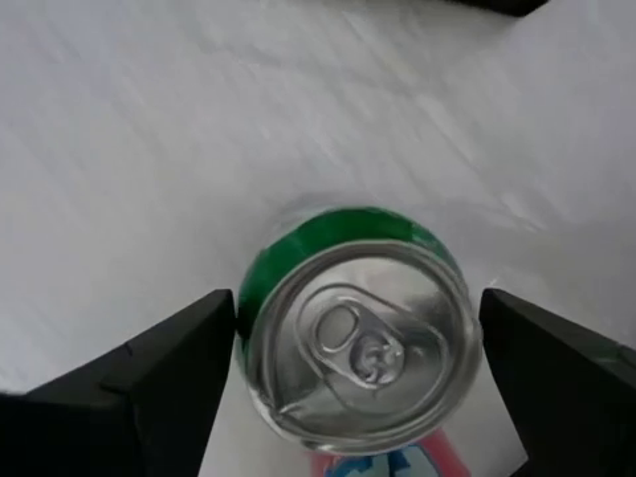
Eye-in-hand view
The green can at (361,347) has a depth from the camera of 0.104 meters.
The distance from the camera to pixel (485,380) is 0.240 meters.
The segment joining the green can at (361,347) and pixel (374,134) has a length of 0.139 meters.
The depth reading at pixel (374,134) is 0.217 meters.
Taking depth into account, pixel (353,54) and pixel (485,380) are 0.190 meters apart.
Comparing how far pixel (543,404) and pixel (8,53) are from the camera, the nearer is pixel (543,404).
